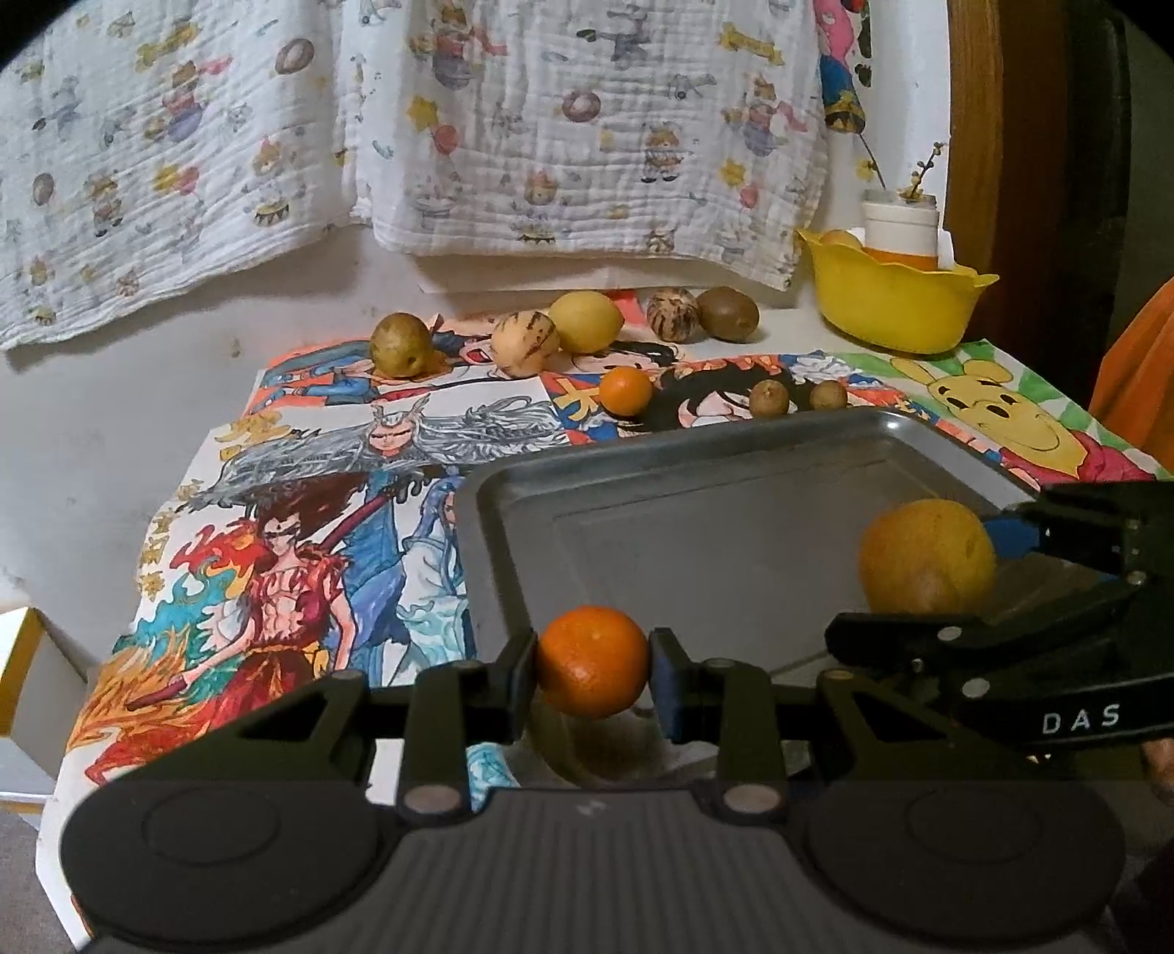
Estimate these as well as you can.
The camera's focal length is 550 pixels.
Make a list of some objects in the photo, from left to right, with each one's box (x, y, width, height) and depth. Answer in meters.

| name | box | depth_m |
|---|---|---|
| gray metal baking tray | [456, 408, 574, 274] | 0.249 |
| yellow plastic basket | [798, 230, 201, 124] | 0.426 |
| white flower pot | [861, 190, 77, 80] | 0.412 |

